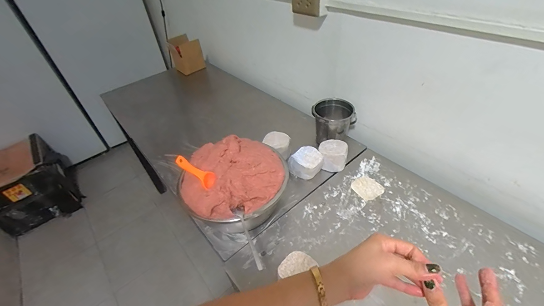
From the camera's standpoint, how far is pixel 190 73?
1.440 metres

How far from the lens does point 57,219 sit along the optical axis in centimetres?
176.5

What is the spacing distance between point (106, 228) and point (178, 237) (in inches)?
19.57

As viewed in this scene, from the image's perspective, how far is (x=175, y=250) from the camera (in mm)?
1513

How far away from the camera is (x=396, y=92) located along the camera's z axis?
760mm

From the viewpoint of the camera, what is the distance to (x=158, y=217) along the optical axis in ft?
5.840

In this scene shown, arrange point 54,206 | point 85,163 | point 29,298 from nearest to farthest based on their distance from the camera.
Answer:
1. point 29,298
2. point 54,206
3. point 85,163

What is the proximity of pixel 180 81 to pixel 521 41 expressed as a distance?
1.395 meters

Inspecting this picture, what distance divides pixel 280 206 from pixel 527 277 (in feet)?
1.896

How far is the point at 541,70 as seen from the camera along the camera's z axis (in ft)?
1.710

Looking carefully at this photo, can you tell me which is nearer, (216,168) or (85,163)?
(216,168)

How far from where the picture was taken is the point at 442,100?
67.5cm

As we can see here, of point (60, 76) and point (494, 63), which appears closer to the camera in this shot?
point (494, 63)

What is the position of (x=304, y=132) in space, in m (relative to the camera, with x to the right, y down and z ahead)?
(0.129, -0.081, 1.031)

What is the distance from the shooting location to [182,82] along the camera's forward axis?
1456 millimetres

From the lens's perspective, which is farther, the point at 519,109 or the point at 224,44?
the point at 224,44

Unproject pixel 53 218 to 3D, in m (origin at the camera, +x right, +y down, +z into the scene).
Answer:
(-1.514, 0.454, 1.775)

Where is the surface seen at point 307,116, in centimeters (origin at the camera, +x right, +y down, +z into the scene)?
(14.2, -14.6, 103.4)

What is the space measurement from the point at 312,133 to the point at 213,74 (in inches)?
29.66

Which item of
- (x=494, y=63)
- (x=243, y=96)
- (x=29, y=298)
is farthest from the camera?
(x=29, y=298)

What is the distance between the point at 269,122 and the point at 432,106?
0.609m

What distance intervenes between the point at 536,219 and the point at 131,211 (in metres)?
2.061

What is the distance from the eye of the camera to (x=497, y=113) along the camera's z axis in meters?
0.606
